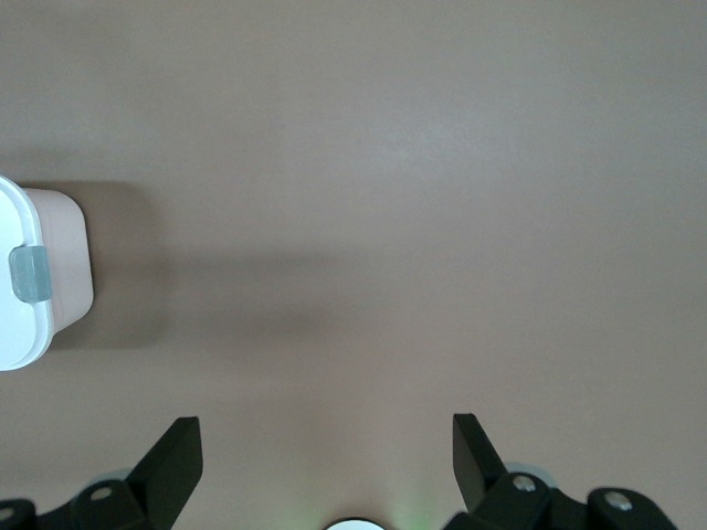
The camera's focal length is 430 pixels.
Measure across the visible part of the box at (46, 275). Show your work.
True size ~ 20.4 cm
Edge pixels: (46, 191), (46, 349)
Size in pixels = 349 - 191 = 158 px
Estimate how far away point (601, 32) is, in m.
0.579
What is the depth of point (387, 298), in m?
0.648
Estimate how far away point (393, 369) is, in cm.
66.9
